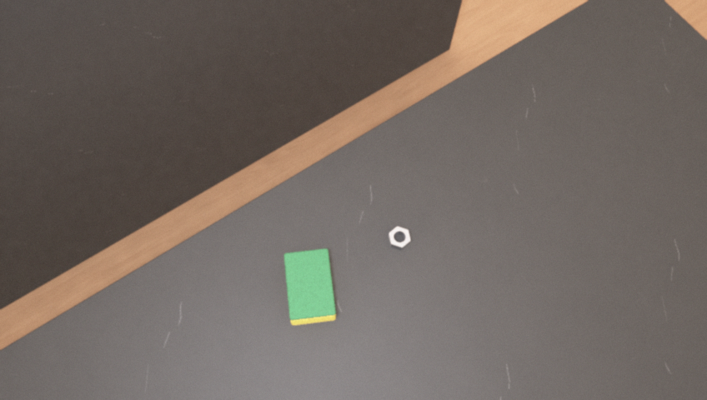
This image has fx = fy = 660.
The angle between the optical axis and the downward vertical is 23°.
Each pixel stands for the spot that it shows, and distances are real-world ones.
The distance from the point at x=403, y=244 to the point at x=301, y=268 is 13.9 centimeters.
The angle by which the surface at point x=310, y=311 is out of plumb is 90°.
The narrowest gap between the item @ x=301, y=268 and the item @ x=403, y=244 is 8.4 centimeters.
